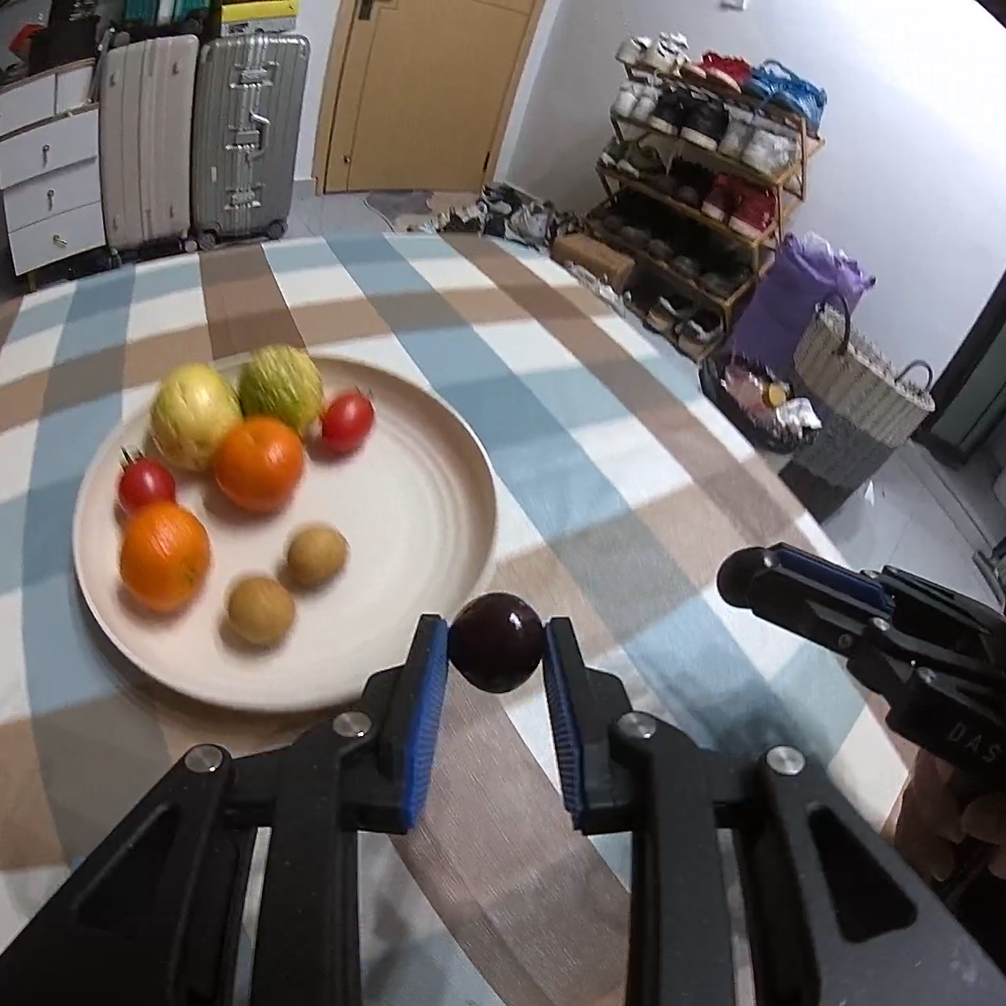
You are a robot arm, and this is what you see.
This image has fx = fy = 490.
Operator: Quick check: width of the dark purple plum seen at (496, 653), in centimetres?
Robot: 2.5 cm.
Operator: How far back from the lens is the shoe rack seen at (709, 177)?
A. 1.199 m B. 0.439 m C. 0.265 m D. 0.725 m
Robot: A
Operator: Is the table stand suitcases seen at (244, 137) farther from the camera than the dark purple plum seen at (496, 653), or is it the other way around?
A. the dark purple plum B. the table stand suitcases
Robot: B
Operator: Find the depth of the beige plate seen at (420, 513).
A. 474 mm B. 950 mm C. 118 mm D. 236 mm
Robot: D
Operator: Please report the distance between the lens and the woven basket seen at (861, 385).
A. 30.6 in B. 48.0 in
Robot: A
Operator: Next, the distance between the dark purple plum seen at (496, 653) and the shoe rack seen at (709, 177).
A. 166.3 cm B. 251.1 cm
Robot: A
